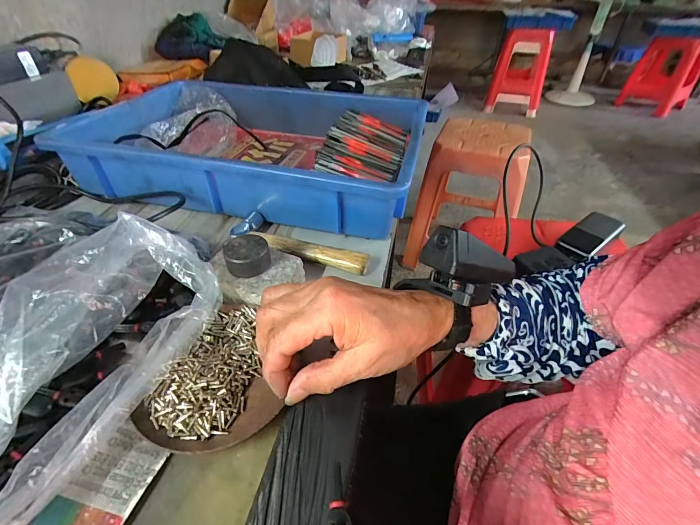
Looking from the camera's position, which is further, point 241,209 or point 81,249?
point 241,209

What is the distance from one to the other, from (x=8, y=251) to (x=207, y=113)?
0.366 metres

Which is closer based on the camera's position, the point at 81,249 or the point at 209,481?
the point at 209,481

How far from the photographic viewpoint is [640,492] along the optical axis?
6.50 inches

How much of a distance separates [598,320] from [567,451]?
0.121 m

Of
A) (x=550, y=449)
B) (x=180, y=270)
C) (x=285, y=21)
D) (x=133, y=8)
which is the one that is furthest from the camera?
(x=285, y=21)

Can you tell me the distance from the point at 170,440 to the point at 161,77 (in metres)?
0.745

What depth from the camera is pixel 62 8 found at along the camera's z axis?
1.966 ft

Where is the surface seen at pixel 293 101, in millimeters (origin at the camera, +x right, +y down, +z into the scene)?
(-95, -269, 586)

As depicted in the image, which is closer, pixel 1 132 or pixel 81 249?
pixel 81 249

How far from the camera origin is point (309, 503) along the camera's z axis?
0.194 metres

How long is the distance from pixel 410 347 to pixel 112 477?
19.4 cm

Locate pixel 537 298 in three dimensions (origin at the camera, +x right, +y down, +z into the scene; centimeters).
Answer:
(15.8, 3.0, 29.6)

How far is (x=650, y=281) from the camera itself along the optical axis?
8.41 inches

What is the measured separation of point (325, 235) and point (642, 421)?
30.7cm

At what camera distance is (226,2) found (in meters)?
1.063

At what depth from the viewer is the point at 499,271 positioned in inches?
9.75

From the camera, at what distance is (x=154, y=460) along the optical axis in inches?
8.43

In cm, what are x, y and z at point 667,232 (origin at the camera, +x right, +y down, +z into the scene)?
(22.2, -2.1, 24.5)

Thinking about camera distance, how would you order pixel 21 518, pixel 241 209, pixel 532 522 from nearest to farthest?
pixel 21 518 → pixel 532 522 → pixel 241 209

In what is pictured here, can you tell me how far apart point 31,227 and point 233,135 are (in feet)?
1.075

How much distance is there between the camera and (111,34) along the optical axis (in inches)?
27.92

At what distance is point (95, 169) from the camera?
1.361ft
